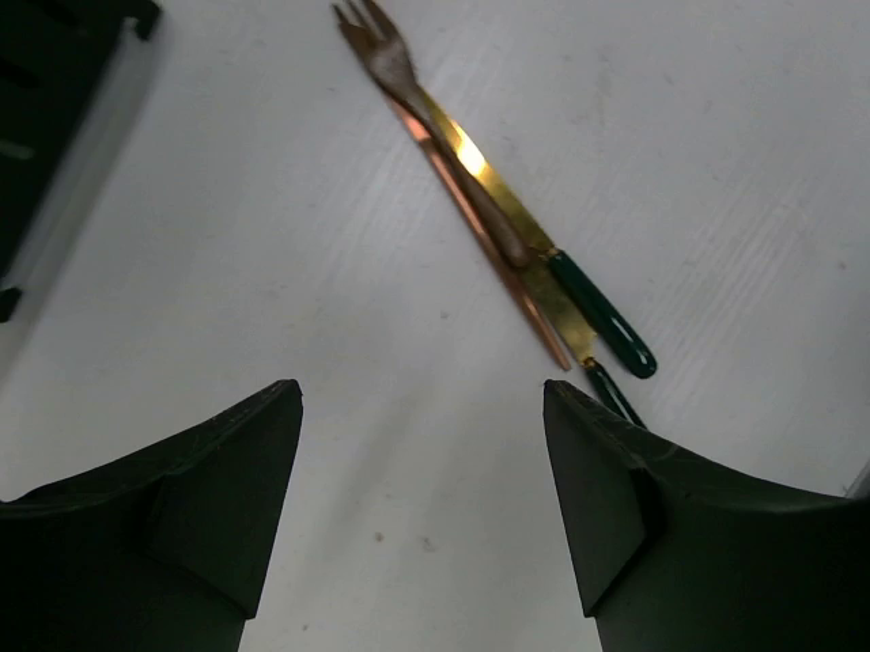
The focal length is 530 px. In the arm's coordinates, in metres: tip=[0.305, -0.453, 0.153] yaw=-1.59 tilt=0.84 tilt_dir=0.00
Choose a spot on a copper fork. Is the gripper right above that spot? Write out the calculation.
Copper fork: pixel (373, 37)
Spot straight below the gripper: (435, 351)
Gap right in the picture ≈ -0.029 m
Gap up in the picture ≈ 0.159 m
Picture right, in the arm's axes = (cos(yaw), sin(yaw)) = (cos(-1.59), sin(-1.59)) = (-0.019, -1.000)
Picture up, in the arm's axes = (-sin(yaw), cos(yaw)) = (1.000, -0.019)
Move = gap right · picture right + gap up · picture up = -0.029 · (-0.019, -1.000) + 0.159 · (1.000, -0.019) = (0.160, 0.026) m
Target = tip + move = (0.305, -0.453) + (0.160, 0.026) = (0.465, -0.427) m
Length of the move = √(0.160² + 0.026²) = 0.162 m
Lined up (within 0.02 m)? 0.162 ≥ 0.02, so no
